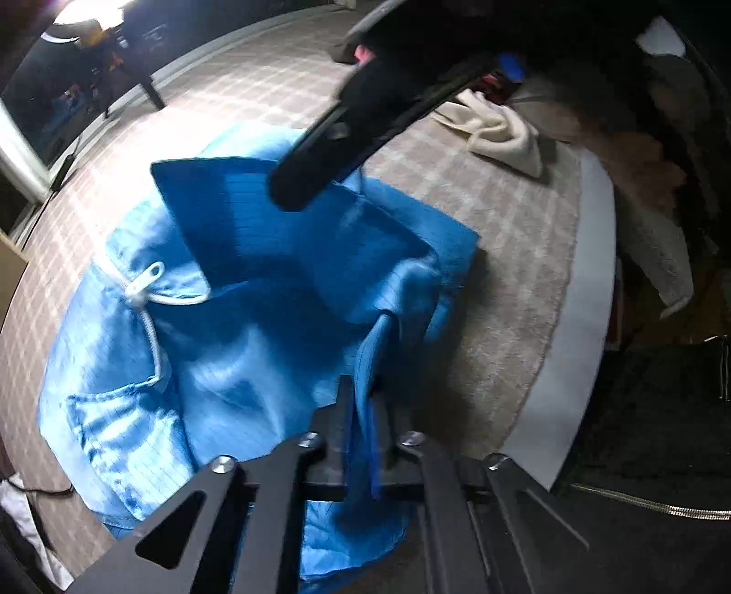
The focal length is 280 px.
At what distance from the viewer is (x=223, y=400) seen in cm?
14.4

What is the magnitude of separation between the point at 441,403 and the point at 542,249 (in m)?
0.16

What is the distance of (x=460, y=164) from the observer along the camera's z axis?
22.9 cm

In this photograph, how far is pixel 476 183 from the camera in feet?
0.73

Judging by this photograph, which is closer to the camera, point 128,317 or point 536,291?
point 128,317

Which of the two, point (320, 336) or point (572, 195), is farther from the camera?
point (572, 195)

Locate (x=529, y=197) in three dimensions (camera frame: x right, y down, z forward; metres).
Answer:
(0.163, -0.108, 0.225)

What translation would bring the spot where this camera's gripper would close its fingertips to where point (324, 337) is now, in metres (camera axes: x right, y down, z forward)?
(-0.021, -0.018, 0.023)

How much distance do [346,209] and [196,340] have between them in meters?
0.12

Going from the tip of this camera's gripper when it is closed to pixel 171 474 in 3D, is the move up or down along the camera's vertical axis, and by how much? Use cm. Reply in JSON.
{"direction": "down", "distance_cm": 6.7}

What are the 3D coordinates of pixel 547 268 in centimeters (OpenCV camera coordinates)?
(15.9, -3.4, 20.3)

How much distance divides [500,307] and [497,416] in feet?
0.26

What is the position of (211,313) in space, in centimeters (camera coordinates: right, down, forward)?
(-9.1, 0.3, 15.3)

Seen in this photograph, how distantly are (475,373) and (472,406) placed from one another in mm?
22

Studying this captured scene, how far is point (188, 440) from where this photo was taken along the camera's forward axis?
13.5 centimetres

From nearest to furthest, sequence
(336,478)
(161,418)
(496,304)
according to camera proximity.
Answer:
(336,478) < (161,418) < (496,304)

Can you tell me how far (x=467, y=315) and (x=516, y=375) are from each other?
0.191 ft

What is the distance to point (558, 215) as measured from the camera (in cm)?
22.2

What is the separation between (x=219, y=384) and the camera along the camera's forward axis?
0.15 metres

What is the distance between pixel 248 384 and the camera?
0.14 metres

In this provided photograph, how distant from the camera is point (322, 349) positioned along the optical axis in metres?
0.15

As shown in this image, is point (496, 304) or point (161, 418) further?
point (496, 304)

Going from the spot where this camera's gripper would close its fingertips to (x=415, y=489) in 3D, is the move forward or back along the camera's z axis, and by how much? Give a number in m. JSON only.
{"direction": "back", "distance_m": 0.066}

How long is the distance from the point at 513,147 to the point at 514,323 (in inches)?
7.08

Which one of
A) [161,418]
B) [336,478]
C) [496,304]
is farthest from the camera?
[496,304]

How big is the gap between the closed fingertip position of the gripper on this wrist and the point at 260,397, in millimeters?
58

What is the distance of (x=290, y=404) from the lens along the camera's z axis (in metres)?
0.14
